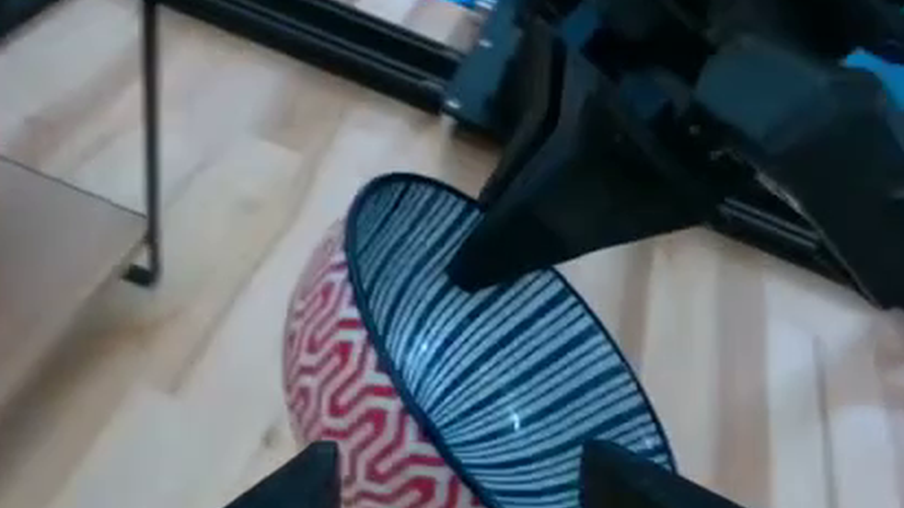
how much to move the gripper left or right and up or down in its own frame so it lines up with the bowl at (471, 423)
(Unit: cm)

right 1.4 and down 4.7

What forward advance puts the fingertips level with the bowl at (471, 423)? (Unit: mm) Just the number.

115

